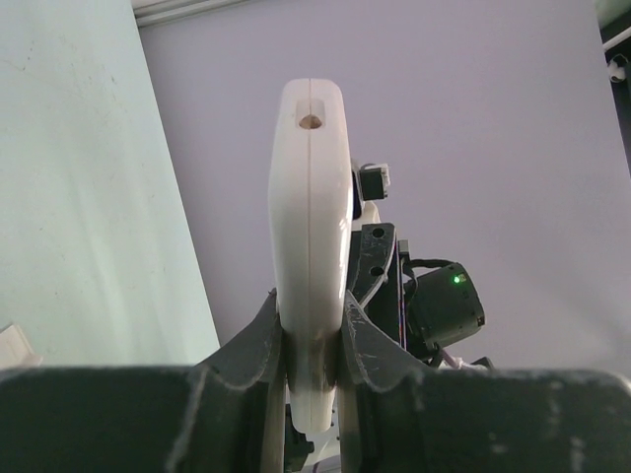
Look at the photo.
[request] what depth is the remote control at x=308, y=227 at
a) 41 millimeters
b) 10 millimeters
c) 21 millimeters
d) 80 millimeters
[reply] d)
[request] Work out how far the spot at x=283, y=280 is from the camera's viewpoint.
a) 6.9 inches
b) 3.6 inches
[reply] b)
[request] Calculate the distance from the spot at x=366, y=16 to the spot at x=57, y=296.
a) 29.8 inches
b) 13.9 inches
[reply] a)
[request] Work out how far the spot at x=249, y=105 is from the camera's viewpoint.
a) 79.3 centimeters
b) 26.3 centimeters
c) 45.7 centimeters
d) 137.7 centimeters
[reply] a)
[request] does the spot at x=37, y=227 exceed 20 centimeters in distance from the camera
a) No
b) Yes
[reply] b)
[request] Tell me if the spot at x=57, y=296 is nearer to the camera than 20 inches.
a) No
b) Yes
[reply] b)
